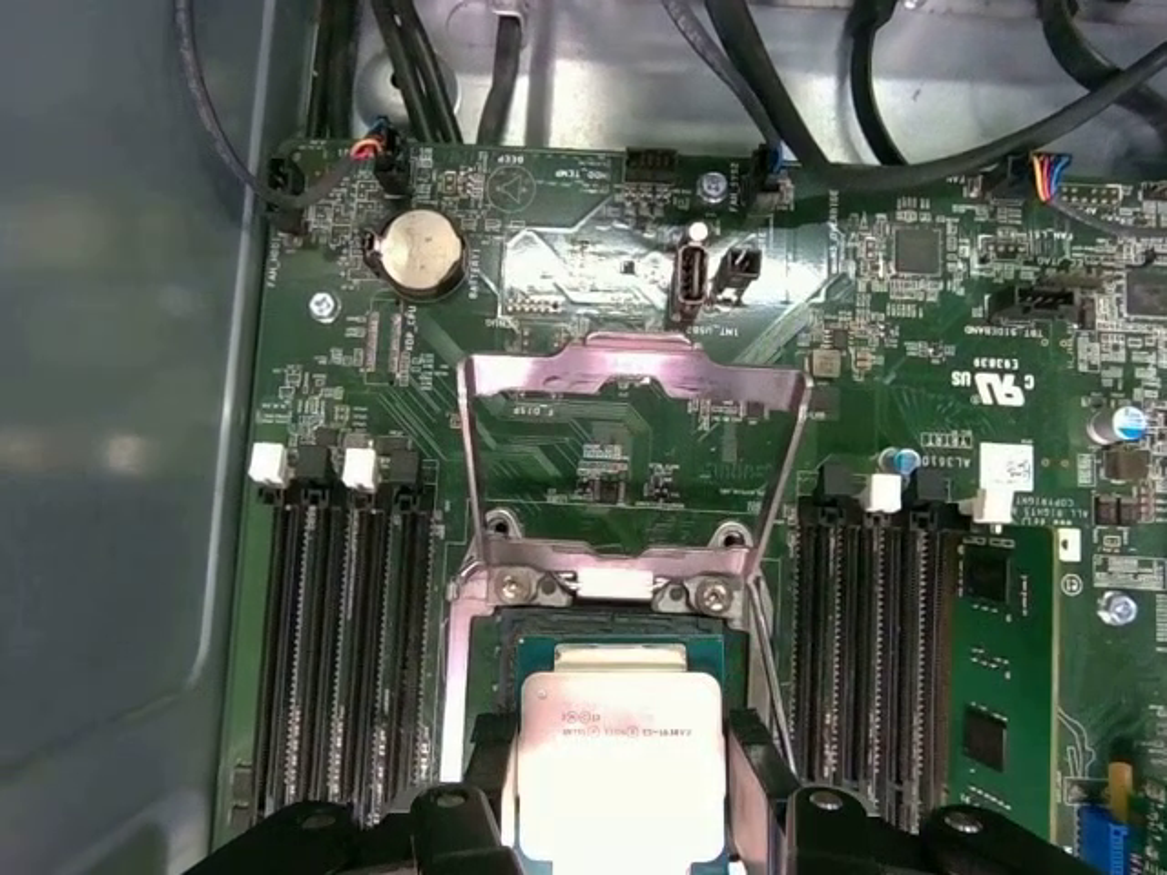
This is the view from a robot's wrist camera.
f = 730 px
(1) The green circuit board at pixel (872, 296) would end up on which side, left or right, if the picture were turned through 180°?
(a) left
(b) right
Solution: (a)
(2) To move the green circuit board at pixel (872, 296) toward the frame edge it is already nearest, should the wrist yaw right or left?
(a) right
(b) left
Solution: (b)
